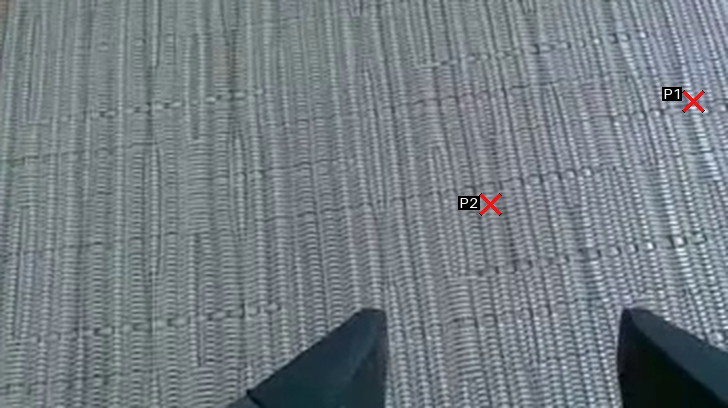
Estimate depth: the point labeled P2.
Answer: About 15.5 centimetres
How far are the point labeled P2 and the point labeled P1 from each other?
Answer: About 5.7 centimetres
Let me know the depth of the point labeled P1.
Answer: About 15.8 centimetres
